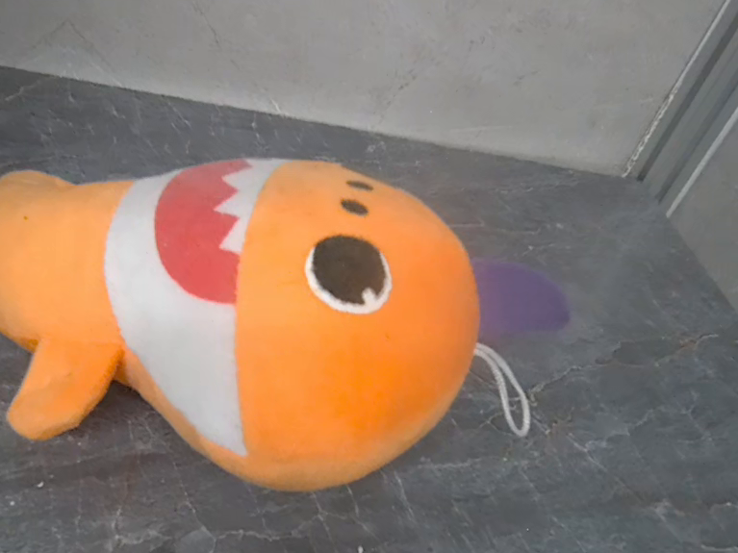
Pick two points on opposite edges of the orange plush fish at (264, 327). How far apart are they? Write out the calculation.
Real size ≈ 9.4 cm
Endpoints: (264, 160), (264, 485)
Apparent size = 485 − 160 = 325 px
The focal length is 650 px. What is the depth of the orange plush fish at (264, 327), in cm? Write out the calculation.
Depth = focal length × real size ÷ apparent size = 650 × 9.4 ÷ 325 = 18.8 cm
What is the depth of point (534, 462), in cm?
27.6
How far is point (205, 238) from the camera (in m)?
0.19
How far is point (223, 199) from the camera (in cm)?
19.3
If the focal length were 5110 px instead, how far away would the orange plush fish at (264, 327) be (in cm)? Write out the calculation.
Depth = focal length × real size ÷ apparent size = 5110 × 9.4 ÷ 325 = 147.8 cm
